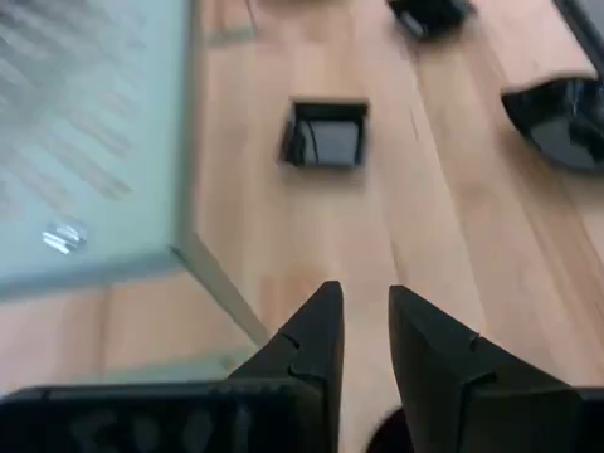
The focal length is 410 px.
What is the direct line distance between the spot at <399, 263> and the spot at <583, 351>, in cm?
Somewhere around 11 cm.
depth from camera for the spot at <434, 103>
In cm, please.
31 cm or so.
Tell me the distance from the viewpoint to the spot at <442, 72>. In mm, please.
It's 330 mm away.
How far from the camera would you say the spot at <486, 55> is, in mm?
The depth is 332 mm.
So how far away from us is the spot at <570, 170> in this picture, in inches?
About 10 in.
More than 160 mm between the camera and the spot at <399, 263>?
Yes
